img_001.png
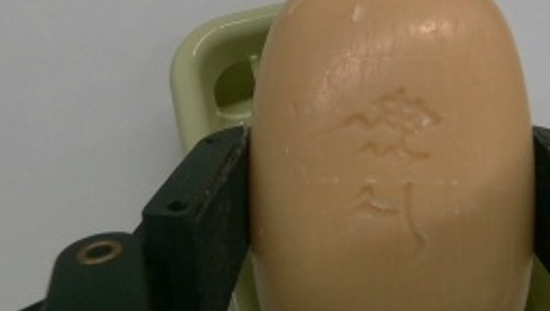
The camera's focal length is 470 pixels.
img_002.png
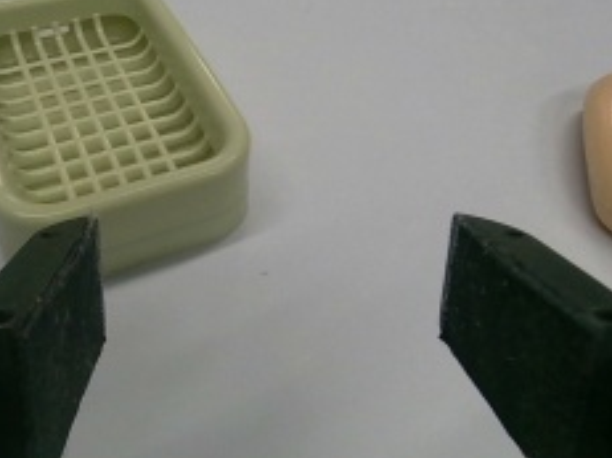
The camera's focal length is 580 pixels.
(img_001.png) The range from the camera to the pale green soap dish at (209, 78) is 0.141 m.
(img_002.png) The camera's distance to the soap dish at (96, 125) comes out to 0.197 m.
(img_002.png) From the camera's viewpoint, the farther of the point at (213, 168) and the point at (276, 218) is the point at (276, 218).
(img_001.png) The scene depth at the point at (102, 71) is 0.175 m.
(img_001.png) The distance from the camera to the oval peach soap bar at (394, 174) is 0.076 m.
